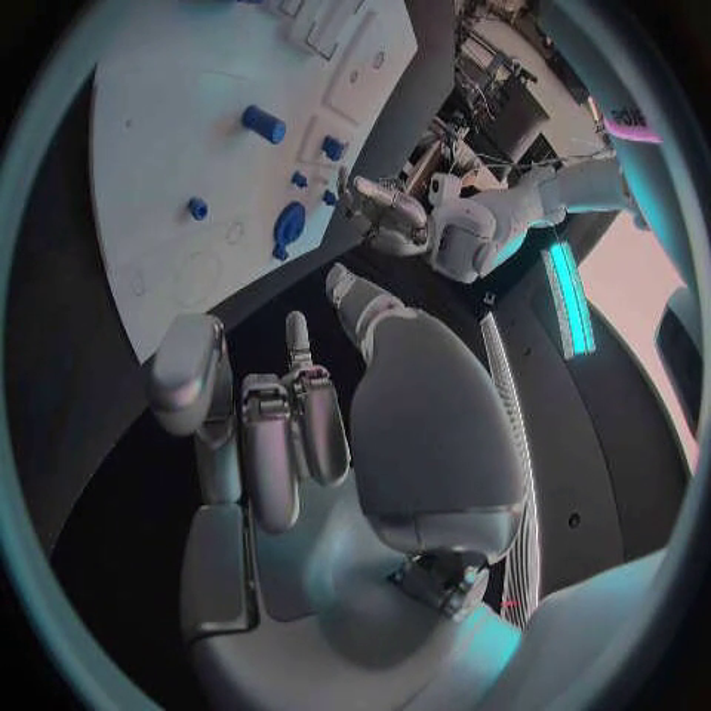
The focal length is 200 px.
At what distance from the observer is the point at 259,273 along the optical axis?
0.291 m

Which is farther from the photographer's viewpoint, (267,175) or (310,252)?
(310,252)

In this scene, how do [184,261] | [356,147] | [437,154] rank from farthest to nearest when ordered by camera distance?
[437,154] > [356,147] > [184,261]

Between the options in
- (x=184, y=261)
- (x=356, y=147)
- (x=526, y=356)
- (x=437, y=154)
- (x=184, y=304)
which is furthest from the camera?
(x=526, y=356)

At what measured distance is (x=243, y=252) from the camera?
0.224m

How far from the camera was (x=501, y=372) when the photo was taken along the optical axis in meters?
1.816

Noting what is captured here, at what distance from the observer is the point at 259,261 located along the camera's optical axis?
0.887 ft

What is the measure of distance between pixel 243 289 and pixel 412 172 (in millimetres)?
1669

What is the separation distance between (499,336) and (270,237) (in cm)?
270.4

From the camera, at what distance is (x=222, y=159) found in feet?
0.359

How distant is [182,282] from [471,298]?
3.007m

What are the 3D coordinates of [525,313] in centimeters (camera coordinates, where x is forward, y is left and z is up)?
(189.3, -218.6, 41.9)

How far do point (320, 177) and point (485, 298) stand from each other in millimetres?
2944

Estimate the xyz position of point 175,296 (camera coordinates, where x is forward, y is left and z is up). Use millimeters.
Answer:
(155, 180, 48)

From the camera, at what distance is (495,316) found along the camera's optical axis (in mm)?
2454

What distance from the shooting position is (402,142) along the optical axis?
402 mm

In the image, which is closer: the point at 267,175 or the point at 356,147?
the point at 267,175

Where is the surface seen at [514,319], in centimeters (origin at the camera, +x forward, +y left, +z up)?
(206.4, -215.9, 37.8)

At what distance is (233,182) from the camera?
5.40 inches

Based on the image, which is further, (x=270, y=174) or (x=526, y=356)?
(x=526, y=356)

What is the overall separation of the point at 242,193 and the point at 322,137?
0.121 meters

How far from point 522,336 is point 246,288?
2673 mm

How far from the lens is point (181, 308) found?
17.3 centimetres
